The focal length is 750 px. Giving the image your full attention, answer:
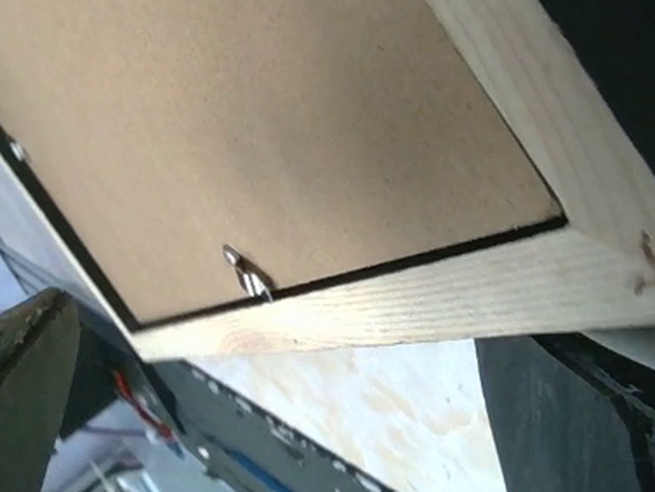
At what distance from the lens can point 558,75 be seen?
84mm

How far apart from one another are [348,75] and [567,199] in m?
0.045

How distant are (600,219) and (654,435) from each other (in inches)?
1.02

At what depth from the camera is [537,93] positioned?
8.9cm

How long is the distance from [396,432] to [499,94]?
160 mm

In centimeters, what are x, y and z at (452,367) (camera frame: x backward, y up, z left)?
(-18.4, -2.9, -3.0)

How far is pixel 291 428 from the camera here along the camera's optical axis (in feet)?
1.073

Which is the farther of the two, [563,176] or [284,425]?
[284,425]

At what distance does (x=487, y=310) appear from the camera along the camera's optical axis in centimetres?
13.1

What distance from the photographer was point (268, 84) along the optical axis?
0.146 meters

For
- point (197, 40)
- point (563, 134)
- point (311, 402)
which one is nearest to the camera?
point (563, 134)

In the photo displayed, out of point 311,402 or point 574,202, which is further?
point 311,402

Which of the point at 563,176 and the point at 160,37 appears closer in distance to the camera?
the point at 563,176

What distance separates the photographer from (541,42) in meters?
0.083

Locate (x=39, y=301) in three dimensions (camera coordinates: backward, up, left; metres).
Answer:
(-0.129, -0.010, 0.050)

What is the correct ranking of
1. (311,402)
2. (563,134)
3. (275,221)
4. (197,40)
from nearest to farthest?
(563,134) < (197,40) < (275,221) < (311,402)

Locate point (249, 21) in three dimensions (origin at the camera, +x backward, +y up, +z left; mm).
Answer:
(-138, 42, 15)

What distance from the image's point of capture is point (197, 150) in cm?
19.4

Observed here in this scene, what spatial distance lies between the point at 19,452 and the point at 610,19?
102 millimetres

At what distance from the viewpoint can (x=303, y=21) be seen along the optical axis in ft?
0.413

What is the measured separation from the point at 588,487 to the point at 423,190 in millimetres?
52

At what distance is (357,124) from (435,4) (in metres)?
0.041

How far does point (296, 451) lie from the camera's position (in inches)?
13.21
